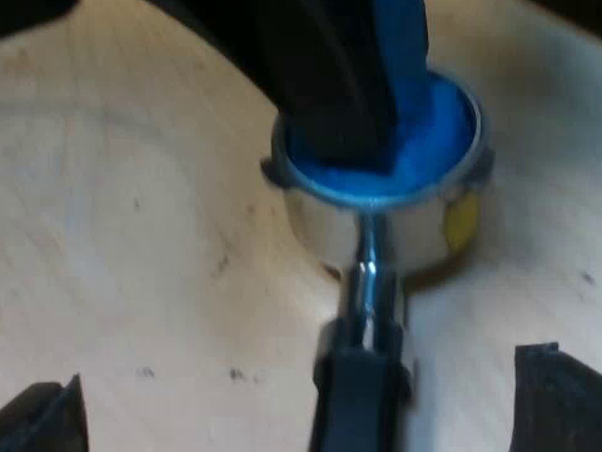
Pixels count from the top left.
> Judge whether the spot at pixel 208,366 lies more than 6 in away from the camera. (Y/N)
Y
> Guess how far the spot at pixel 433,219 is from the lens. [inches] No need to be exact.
I'd say 8 in.
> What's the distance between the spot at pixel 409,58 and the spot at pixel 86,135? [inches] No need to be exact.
Close to 5 in.
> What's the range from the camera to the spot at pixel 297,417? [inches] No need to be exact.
It's about 8 in away.
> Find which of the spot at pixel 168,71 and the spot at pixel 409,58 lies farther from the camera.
My answer is the spot at pixel 168,71.
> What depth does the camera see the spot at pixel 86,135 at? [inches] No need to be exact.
Approximately 11 in.
